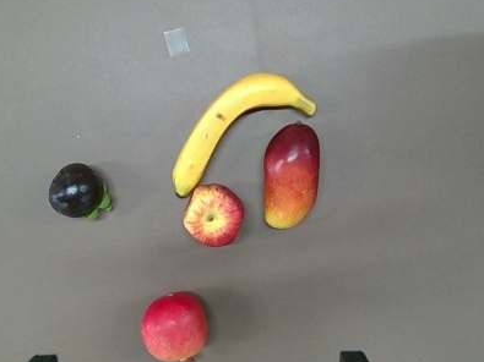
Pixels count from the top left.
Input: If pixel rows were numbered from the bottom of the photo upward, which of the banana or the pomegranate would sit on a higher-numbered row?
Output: the banana
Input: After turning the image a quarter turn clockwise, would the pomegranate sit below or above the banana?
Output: above
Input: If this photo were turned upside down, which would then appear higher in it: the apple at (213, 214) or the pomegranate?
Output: the pomegranate
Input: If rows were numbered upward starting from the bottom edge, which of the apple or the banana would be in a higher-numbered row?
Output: the banana
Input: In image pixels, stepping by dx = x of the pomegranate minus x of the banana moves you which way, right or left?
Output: left
